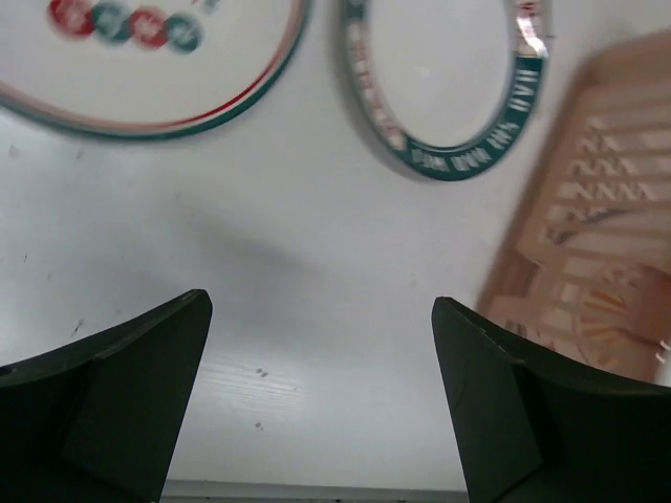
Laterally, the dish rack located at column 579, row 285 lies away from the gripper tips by 0.190 meters right.
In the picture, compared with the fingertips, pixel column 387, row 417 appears lower.
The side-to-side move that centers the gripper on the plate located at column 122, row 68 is 0.101 meters left.
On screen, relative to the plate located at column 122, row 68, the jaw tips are lower.
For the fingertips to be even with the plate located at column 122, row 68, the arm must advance 0.118 meters.
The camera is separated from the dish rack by 0.310 meters.
